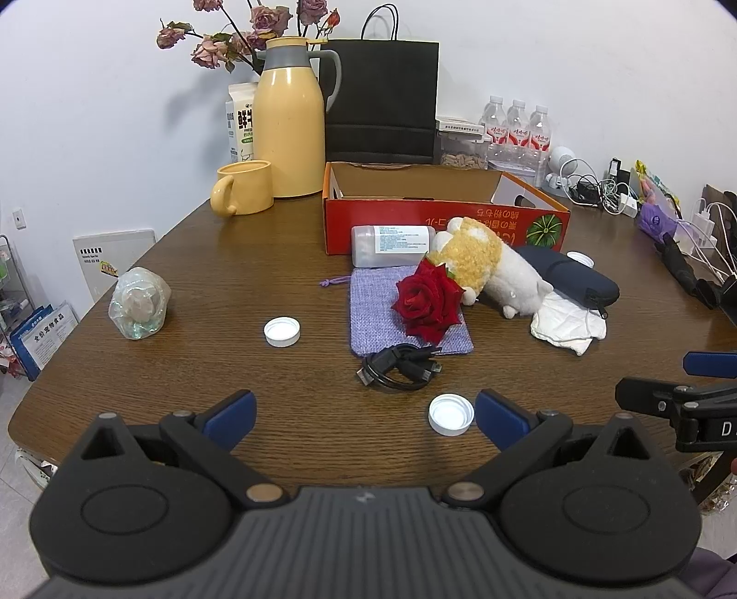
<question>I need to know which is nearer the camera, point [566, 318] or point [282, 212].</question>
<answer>point [566, 318]</answer>
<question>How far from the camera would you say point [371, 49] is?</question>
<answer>56.8 cm</answer>
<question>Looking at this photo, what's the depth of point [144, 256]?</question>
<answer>41.4 cm</answer>
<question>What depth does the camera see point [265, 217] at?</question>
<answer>52.0 cm</answer>
